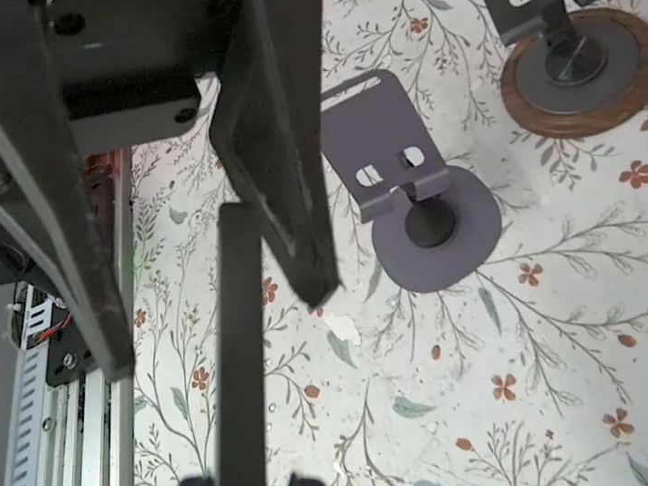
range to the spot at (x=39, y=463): 49.7 cm.
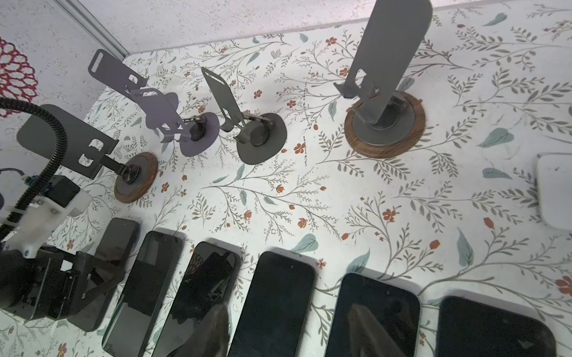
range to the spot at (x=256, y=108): 40.3 cm.
